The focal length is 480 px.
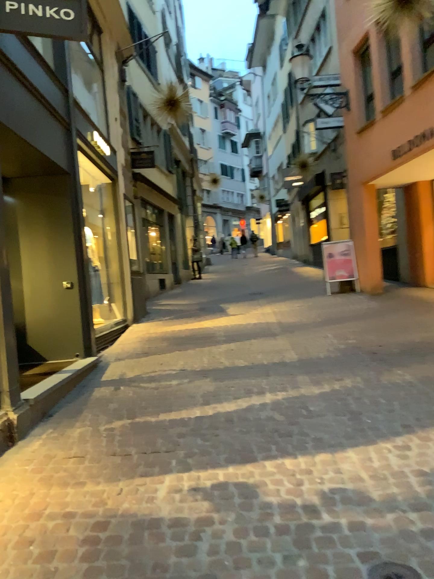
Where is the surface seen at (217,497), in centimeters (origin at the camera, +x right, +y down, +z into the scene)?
(1, 112, 249)

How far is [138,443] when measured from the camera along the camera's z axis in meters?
3.26

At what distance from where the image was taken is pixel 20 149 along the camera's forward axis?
4.64 metres

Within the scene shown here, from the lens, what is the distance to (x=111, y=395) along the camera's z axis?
438 centimetres

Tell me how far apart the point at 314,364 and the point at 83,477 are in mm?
2850

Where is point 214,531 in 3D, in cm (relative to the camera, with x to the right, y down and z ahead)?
(-1, 114, 219)

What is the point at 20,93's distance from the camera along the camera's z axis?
4.25 m

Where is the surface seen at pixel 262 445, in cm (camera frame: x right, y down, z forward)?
(30, 105, 310)

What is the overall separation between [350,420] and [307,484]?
944mm

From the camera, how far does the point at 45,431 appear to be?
3.57m

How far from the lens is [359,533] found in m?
2.10

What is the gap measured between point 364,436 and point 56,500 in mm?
1898

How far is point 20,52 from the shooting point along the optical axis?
169 inches

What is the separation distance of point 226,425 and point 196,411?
0.41m

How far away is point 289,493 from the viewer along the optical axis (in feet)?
8.14

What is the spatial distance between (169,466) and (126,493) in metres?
0.36

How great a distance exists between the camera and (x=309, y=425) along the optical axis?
133 inches
